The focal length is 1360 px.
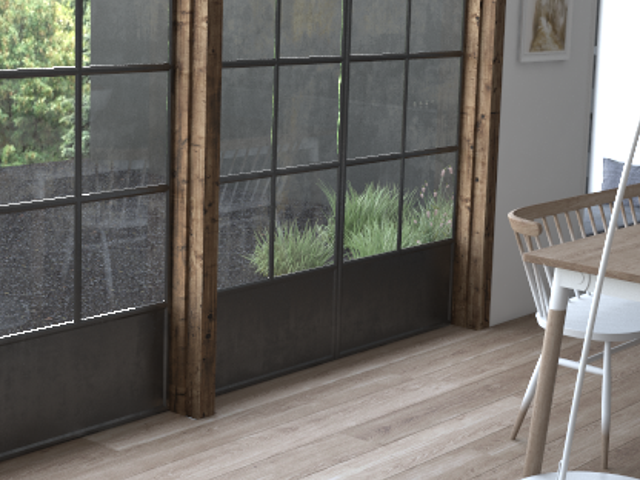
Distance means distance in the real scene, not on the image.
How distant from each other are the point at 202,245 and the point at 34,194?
67cm

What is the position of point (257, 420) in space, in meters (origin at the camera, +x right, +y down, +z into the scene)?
(-0.22, 0.66, 5.00)

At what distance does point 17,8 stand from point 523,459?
2.25 metres

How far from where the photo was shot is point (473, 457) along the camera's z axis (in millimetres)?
4674

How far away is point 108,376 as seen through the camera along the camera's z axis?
4.83 meters

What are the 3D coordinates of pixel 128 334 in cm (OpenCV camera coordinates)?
(-68, 33, 487)

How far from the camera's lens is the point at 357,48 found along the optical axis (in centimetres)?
557

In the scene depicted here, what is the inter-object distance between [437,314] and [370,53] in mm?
1345

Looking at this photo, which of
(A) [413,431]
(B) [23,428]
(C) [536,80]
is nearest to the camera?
(B) [23,428]

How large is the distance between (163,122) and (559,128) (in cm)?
245

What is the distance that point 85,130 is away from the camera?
4.58 metres

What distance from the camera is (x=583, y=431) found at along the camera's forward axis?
496 centimetres

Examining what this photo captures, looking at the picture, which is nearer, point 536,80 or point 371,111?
point 371,111

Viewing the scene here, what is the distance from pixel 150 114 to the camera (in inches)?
188

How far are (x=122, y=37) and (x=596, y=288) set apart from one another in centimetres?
181

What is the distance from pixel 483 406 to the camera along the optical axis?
5209 millimetres

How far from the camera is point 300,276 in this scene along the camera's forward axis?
18.1ft

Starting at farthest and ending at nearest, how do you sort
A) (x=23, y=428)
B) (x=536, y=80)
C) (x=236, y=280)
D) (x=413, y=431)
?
(x=536, y=80) > (x=236, y=280) > (x=413, y=431) > (x=23, y=428)

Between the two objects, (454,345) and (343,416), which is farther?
(454,345)

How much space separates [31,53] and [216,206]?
899 millimetres

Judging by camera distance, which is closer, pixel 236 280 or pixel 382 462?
pixel 382 462

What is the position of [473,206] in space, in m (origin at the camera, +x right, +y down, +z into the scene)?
(0.70, -0.15, 6.24)

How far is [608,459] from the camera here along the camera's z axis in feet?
15.4
